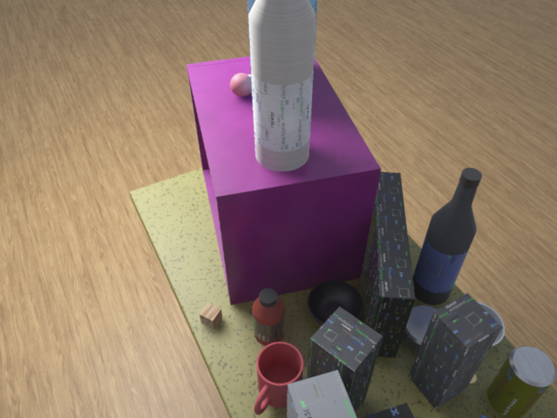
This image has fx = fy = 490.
> depth of the ball @ (241,84)
In centimetres, please. A rough figure will do. Return JSON.
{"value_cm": 90}
> depth of the mug @ (278,370)
In centimetres, please. A rough figure will do. Return JSON.
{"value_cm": 85}
> depth of the surface at (197,370)
In centimetres, please. A rough figure will do. Return JSON.
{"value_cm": 150}
> depth of the bottle @ (447,242)
In centimetres, please. A rough figure will do. Return JSON.
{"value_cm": 82}
